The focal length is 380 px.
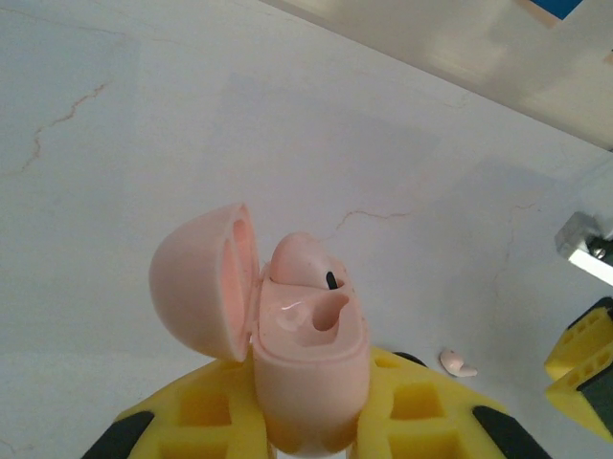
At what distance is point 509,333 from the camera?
0.320 metres

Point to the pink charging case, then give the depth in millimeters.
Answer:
(308,368), 56 millimeters

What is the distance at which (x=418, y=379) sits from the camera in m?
0.070

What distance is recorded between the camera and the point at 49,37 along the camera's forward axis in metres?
0.272

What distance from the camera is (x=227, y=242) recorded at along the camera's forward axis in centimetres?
7.0

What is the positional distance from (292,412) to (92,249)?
0.617ft

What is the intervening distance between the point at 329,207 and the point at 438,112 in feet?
0.896

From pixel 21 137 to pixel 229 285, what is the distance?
0.229 metres

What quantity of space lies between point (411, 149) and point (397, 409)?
0.375 m

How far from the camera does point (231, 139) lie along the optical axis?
298mm

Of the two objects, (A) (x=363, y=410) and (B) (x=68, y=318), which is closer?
(A) (x=363, y=410)

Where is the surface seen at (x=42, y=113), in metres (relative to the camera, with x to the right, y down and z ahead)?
(-0.168, -0.074, 0.237)

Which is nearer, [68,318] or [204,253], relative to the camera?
[204,253]

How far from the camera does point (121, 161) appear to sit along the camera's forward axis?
24.3cm

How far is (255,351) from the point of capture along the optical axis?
6.1cm

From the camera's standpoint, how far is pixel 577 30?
55.1 cm

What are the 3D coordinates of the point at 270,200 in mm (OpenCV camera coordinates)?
(-27, -21, 282)

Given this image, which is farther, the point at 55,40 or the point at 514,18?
the point at 514,18
